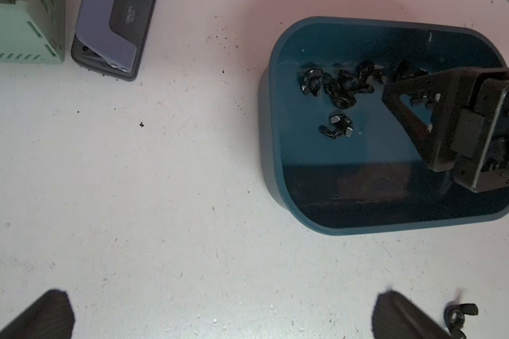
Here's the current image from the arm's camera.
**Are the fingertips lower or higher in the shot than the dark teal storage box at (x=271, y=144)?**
Lower.

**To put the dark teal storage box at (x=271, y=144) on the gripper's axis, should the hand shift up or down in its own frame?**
Down.

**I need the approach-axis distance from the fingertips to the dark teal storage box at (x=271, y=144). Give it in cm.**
About 15.5 centimeters.

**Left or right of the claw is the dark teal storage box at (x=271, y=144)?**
Right.

